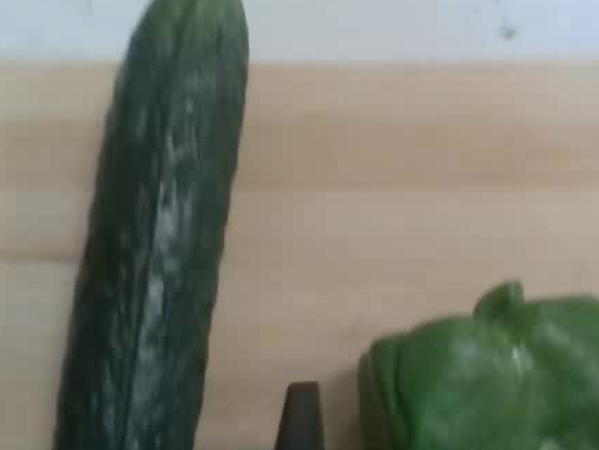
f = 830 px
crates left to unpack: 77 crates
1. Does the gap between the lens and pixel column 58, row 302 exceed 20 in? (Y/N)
N
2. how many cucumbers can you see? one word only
one
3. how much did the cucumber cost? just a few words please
can't tell from the photo
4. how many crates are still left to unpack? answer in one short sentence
there are 77 crates left to unpack.
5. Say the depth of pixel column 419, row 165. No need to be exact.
11 in
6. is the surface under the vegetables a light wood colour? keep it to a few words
yes, it's light wood
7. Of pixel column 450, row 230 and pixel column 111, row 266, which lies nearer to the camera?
pixel column 111, row 266
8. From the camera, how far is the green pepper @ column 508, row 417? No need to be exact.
8 in
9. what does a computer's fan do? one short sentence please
it moves air to keep the parts inside from overheating.
